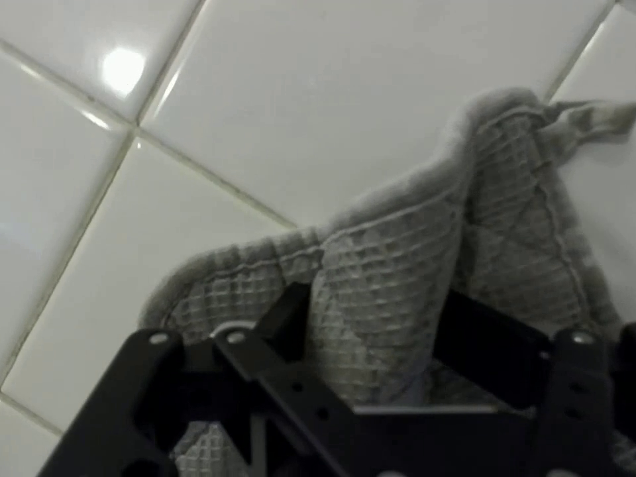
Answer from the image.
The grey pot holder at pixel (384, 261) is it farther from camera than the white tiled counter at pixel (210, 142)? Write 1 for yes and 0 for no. 0
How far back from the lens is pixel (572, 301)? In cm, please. approximately 15.9 cm
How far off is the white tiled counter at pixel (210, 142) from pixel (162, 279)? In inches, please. approximately 2.0 in
